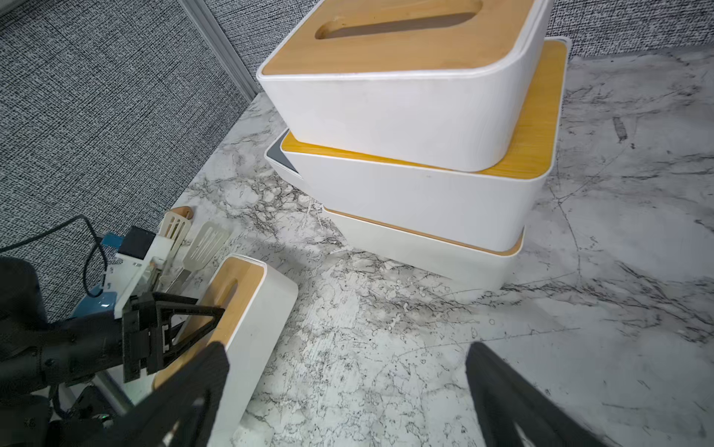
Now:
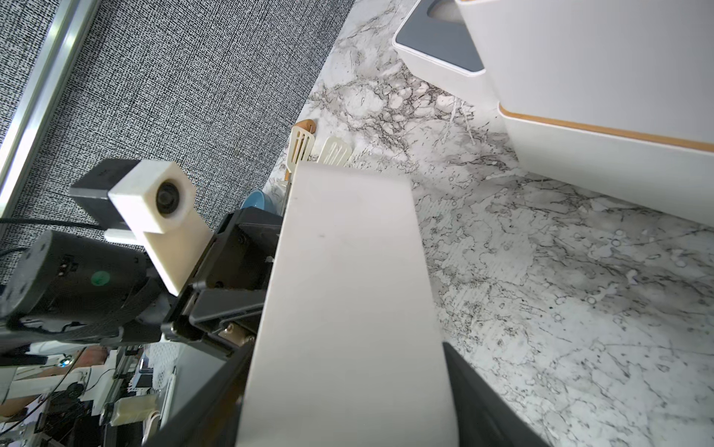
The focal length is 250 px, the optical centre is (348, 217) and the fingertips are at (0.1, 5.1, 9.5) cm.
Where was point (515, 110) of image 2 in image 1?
[332, 208]
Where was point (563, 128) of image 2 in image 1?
[358, 220]
